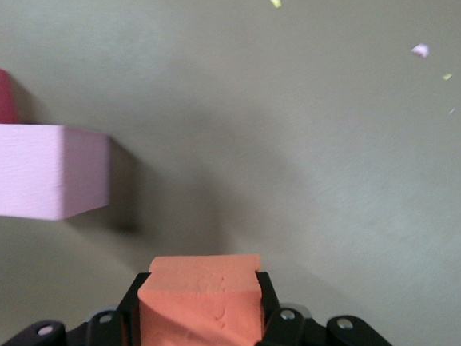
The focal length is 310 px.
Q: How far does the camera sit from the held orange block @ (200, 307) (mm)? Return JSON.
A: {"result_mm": 130}
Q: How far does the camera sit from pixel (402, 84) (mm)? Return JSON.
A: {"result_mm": 224}
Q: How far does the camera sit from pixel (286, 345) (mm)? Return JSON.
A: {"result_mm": 91}
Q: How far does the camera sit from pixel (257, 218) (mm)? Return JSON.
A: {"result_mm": 241}
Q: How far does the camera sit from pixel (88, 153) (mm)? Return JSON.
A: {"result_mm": 224}
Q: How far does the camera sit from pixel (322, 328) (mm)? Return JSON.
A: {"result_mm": 114}
